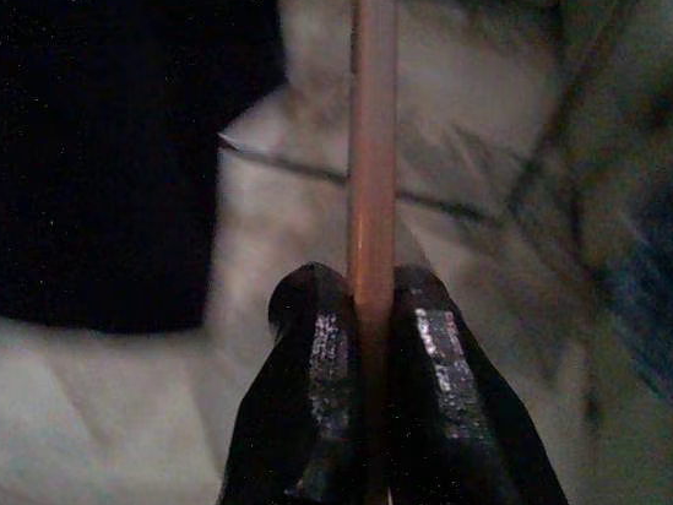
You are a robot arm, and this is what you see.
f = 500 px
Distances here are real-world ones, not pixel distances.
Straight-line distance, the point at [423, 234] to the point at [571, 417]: 38.8 centimeters.
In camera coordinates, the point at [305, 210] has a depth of 91.1 centimeters.
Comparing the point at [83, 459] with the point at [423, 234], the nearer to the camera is the point at [83, 459].
